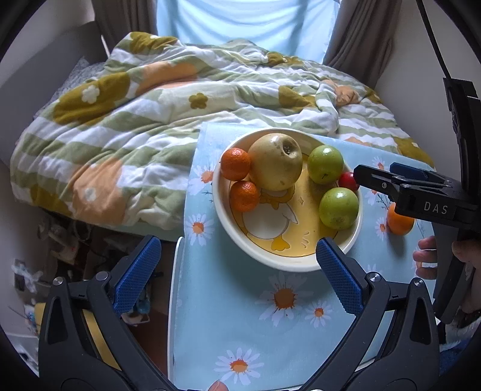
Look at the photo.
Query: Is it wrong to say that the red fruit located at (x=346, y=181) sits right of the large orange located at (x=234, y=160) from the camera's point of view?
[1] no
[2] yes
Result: 1
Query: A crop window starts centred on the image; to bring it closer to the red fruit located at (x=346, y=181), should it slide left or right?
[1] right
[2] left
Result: 1
